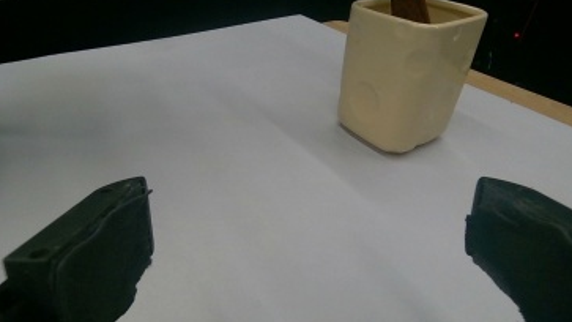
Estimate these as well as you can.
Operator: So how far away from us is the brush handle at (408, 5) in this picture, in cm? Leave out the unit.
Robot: 25.2
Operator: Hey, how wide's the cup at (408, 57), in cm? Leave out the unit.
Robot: 10.0
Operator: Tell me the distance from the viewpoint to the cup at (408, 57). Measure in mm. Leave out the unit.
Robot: 239
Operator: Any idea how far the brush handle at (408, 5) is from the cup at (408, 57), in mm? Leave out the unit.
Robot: 45
